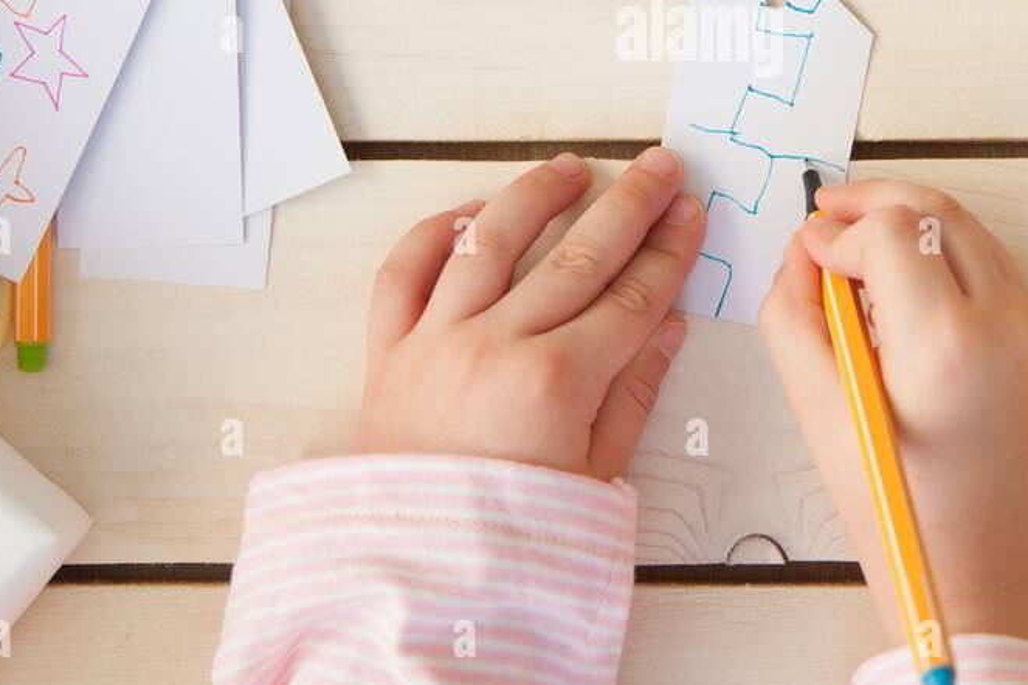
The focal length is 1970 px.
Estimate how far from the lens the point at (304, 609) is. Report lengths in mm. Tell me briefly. I'd say 434 mm.
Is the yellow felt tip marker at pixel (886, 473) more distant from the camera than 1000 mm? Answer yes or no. no
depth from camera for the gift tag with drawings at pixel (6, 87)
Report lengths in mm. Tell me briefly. Depth: 469 mm.
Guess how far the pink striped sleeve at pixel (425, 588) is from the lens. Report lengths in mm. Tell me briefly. Close to 429 mm.
